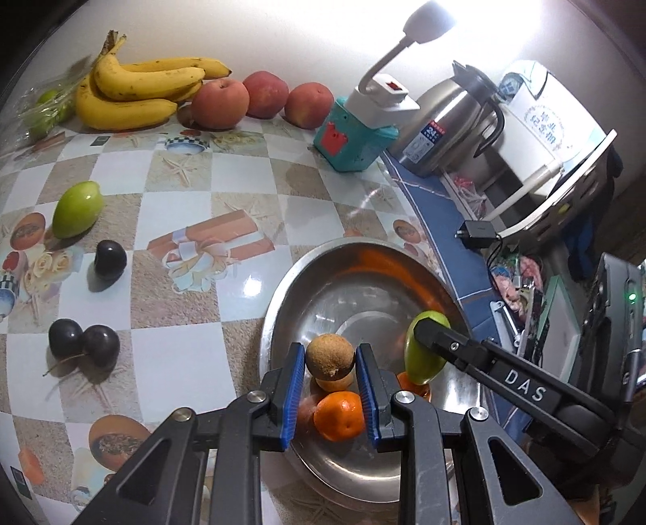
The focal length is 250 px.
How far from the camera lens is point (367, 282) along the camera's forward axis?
0.238m

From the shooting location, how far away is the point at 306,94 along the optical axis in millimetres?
286

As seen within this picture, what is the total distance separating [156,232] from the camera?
0.161m

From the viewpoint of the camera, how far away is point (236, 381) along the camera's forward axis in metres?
0.149

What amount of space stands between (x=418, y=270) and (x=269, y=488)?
240 millimetres

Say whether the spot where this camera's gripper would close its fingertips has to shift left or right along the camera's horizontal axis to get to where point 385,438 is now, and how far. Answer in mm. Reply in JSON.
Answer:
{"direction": "right", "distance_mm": 18}

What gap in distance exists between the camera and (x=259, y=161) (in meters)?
0.248

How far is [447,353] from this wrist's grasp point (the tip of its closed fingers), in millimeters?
74

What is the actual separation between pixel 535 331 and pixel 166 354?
50.5 centimetres

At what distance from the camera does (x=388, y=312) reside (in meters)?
0.240

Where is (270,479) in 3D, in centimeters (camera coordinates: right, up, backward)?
(-3.8, -13.0, -12.5)

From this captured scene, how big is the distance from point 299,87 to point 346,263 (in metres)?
0.293

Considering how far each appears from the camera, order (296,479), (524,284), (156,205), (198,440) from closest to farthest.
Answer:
(198,440) < (296,479) < (156,205) < (524,284)

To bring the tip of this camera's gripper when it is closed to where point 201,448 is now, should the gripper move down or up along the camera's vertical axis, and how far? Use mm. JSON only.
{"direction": "down", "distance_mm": 19}

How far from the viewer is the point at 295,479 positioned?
0.132 meters

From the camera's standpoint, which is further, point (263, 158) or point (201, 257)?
point (263, 158)

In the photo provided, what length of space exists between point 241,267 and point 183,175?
11.6cm

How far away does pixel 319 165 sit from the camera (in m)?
0.298

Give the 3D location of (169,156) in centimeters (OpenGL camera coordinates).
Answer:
(-16.2, 13.2, -19.2)

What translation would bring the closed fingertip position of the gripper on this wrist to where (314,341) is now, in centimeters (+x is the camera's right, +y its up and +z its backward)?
(-0.6, 0.7, 1.1)

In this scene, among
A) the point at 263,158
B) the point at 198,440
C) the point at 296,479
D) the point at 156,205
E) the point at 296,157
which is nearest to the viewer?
the point at 198,440

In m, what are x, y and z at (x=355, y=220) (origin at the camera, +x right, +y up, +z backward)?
(0.032, 0.074, -0.277)

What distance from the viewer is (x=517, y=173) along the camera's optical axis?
405mm

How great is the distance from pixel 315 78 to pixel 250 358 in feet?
1.462

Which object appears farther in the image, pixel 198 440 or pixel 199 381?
pixel 199 381

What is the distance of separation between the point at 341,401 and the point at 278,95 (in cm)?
36.7

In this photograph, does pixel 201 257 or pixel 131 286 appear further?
pixel 201 257
